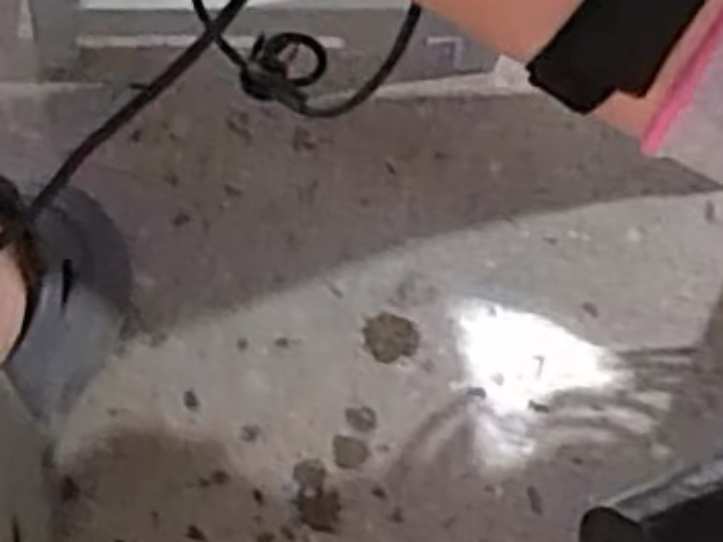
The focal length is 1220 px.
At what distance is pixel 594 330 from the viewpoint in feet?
2.219

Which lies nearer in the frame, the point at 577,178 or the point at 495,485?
the point at 495,485

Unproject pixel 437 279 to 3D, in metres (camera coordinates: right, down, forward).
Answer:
(0.040, 0.004, 0.678)

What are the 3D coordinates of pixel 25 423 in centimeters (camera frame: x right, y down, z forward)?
(-14.9, 6.8, 53.2)

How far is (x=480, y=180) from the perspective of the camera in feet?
2.332

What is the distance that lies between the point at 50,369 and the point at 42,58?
24.8cm

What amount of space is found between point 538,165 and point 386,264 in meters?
0.109

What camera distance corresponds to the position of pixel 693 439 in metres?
0.640

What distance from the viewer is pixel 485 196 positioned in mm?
706

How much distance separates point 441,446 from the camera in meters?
0.633

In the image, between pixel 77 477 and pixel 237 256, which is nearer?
pixel 77 477

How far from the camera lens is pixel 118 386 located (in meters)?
0.620

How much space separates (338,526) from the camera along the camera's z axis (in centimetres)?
60.3

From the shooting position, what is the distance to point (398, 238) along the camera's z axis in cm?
68.9

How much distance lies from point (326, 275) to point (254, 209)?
0.189ft

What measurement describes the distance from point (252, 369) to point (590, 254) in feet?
0.651

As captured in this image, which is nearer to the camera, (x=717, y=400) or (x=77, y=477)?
(x=77, y=477)

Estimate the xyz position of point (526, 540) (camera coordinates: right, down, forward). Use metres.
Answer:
(0.077, 0.128, 0.610)

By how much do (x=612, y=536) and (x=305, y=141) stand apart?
371mm

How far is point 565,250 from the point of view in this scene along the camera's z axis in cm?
69.6

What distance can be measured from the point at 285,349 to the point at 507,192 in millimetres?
160
